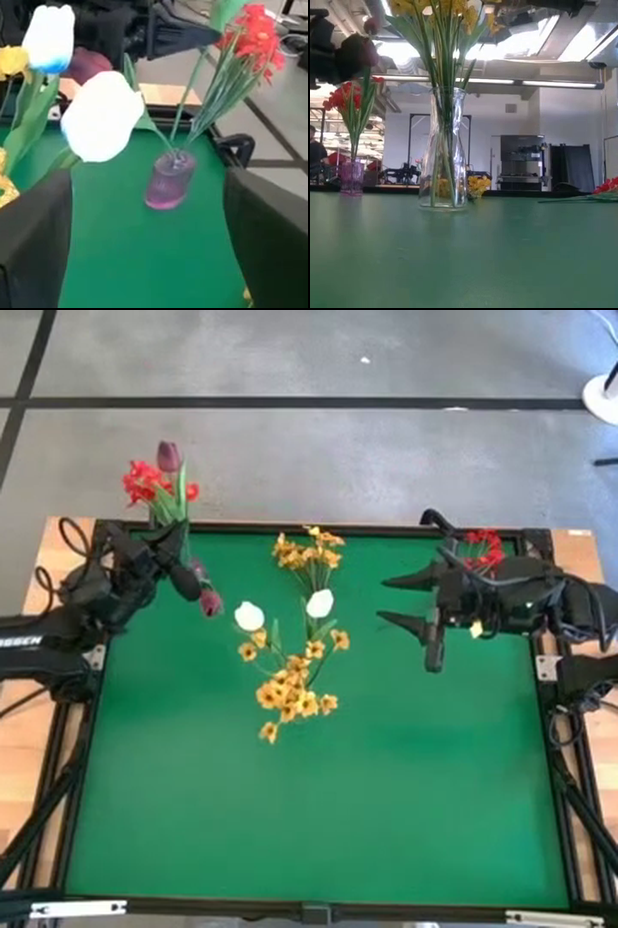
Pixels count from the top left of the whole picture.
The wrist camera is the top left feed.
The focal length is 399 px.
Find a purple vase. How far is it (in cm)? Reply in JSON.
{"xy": [171, 182], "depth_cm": 54.4}
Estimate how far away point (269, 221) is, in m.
0.08
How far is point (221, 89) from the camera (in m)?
0.52
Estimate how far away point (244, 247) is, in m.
0.09
